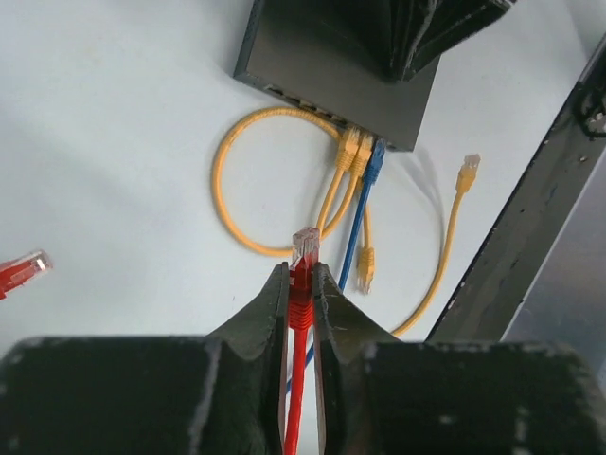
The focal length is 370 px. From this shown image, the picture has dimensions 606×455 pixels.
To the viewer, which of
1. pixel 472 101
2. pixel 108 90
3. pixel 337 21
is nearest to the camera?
pixel 108 90

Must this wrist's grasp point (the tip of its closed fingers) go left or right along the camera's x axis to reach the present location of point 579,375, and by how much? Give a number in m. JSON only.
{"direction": "right", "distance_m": 0.026}

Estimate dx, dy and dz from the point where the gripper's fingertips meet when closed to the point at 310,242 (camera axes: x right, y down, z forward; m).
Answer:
(0.003, -0.013, -0.008)

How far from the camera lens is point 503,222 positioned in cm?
44.9

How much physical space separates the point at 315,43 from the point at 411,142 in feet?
0.385

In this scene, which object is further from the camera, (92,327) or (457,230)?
(457,230)

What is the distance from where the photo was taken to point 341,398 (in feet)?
0.173

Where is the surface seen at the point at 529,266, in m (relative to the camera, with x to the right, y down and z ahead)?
(0.300, 0.049, 0.493)

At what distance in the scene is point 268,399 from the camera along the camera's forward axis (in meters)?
0.070

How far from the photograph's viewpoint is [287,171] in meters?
0.292

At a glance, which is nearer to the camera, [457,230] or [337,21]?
[337,21]

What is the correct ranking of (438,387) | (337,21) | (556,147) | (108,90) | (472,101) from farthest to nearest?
(556,147) → (472,101) → (337,21) → (108,90) → (438,387)

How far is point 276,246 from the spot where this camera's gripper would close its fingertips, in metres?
0.150

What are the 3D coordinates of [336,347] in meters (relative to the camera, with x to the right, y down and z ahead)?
(0.006, 0.023, 0.072)

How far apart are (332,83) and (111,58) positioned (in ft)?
0.480

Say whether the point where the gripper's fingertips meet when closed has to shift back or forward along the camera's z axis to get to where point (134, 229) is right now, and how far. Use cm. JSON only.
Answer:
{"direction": "forward", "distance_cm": 9.3}

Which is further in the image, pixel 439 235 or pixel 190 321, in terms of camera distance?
pixel 439 235

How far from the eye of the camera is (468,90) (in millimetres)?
380

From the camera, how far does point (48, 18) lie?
201 millimetres

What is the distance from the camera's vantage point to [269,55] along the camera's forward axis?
0.805 ft

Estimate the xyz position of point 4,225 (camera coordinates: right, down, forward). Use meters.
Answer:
(-0.171, -0.003, 0.207)

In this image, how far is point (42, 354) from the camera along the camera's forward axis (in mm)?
33

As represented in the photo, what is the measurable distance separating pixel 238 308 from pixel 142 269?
0.079 metres

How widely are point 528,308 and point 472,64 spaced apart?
1.110ft

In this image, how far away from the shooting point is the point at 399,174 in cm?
35.3

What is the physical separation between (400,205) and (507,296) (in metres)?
0.233

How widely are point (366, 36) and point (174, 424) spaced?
303mm
